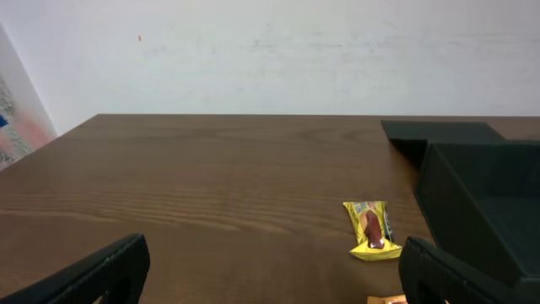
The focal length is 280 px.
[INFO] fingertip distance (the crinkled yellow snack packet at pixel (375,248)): 8.4 inches.
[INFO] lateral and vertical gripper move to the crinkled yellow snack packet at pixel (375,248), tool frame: Right by 4.1 inches, down by 5.3 inches.
